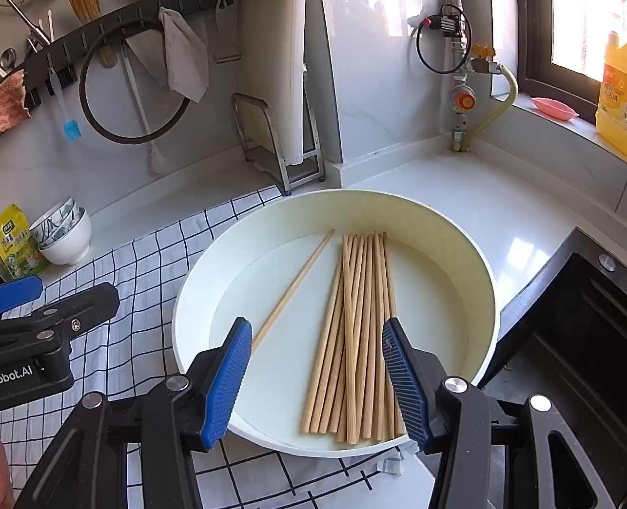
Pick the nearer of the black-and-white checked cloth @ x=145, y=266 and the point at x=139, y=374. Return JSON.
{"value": "point at x=139, y=374"}
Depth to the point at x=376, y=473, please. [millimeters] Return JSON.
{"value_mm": 191}
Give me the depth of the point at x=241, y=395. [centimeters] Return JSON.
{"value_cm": 23.9}
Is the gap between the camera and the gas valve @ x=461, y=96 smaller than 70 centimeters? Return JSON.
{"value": true}
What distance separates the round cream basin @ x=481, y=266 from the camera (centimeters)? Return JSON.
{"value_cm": 24.0}
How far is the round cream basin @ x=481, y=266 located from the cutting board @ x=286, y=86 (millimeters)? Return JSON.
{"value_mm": 340}
